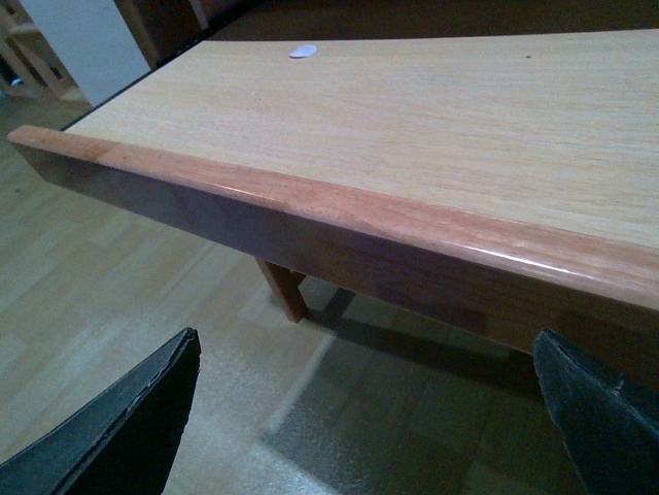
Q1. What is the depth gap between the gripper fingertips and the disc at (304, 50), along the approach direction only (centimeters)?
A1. 30.9

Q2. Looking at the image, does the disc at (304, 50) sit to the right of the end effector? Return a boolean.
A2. False

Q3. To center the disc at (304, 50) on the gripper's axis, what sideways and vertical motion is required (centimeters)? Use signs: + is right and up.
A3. -3.1, 4.5

